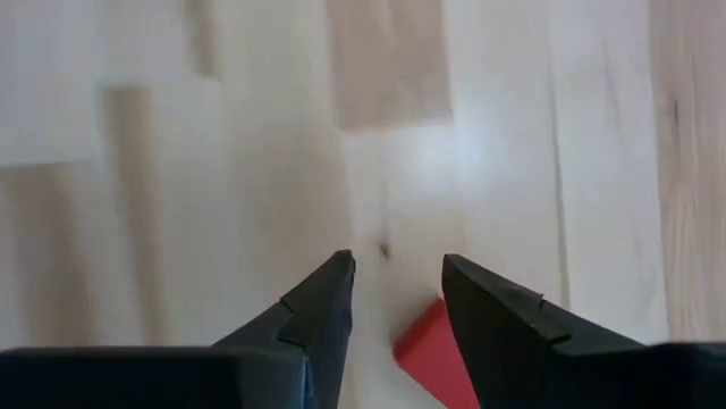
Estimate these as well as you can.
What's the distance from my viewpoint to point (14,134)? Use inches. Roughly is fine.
Maybe 5 in.
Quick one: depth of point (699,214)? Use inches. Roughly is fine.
6 in, roughly.
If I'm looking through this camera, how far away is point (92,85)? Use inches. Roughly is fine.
6 in.
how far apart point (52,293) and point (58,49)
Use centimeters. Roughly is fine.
The distance is about 9 cm.
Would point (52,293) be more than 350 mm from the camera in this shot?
no
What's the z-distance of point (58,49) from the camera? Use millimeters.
Looks like 139 mm.
